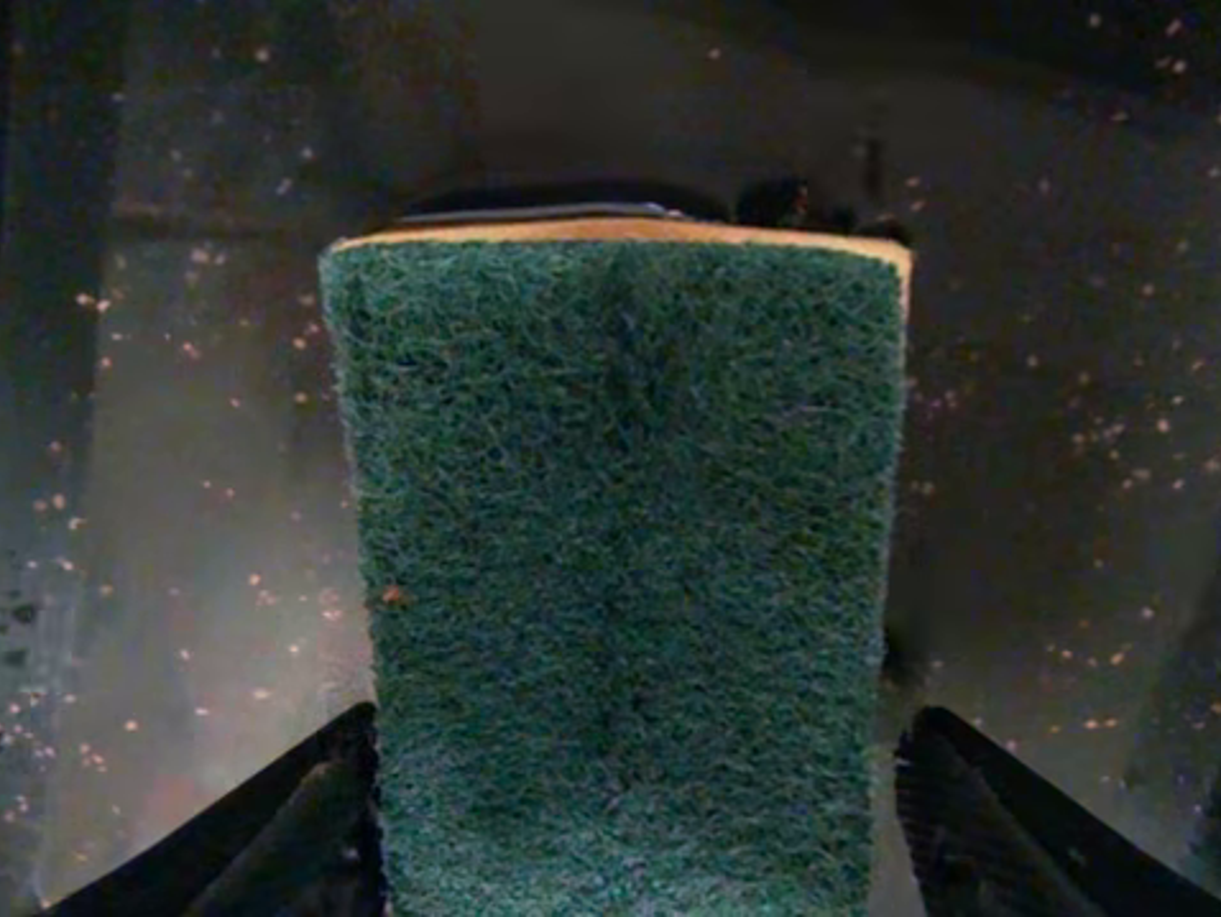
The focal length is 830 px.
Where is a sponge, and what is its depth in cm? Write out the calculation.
Location: (624, 397)
Edge pixels: (364, 573), (882, 573)
Apparent span = 882 − 364 = 518 px
Physical span ≈ 4.8 cm
Depth = focal length × physical span ÷ apparent span = 830 × 4.8 ÷ 518 = 7.7 cm
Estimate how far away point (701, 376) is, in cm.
7.3
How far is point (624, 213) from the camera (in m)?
0.10
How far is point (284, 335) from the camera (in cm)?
10.0
